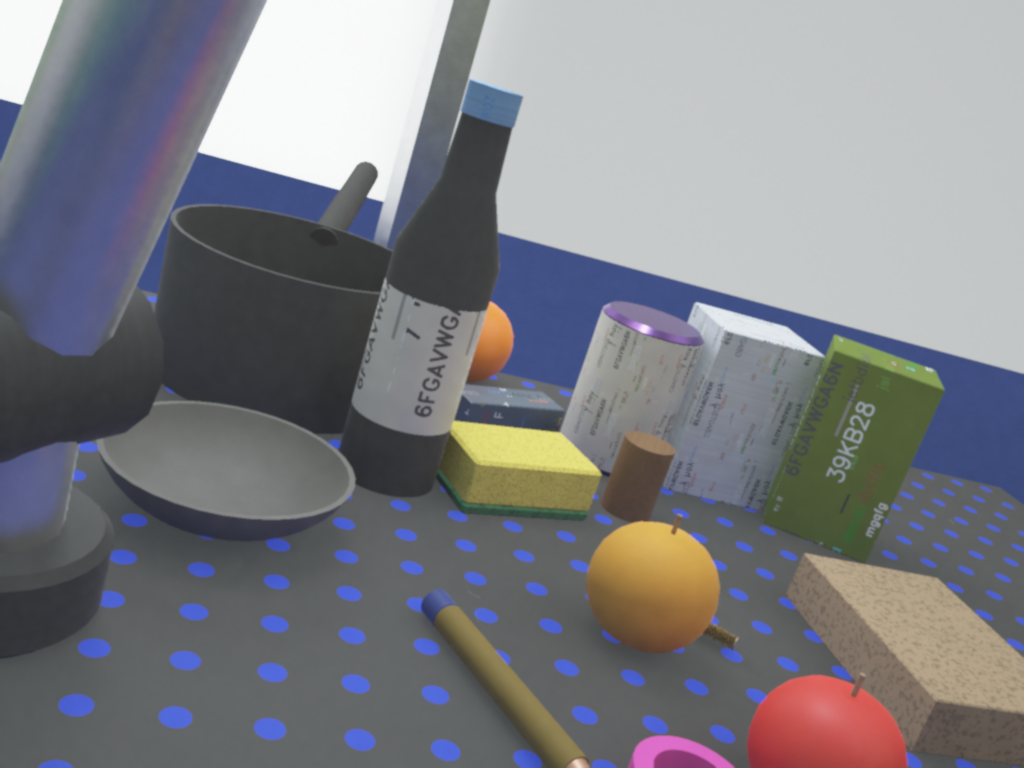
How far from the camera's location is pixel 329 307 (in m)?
0.605

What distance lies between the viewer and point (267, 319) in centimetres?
60.1

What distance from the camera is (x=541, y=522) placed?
61.6 centimetres

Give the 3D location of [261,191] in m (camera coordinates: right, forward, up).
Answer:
(-1.074, 4.426, 0.825)

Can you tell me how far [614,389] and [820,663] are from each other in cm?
22.8

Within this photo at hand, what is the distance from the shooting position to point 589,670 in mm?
480

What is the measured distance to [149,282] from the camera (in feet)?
9.275

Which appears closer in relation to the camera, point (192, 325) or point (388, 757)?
point (388, 757)

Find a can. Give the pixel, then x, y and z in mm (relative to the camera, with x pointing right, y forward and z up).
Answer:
(630,380), at (80, 695, 2)

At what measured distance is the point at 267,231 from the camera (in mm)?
742

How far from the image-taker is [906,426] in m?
0.684

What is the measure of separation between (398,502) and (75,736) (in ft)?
0.842

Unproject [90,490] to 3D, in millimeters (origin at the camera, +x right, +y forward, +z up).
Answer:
(-202, 496, -51)

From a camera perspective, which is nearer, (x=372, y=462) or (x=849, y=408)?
(x=372, y=462)

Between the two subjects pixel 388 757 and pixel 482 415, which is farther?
pixel 482 415

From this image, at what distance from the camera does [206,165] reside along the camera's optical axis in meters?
4.595

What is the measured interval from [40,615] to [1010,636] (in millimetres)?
582

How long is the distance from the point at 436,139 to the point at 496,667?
2.962m
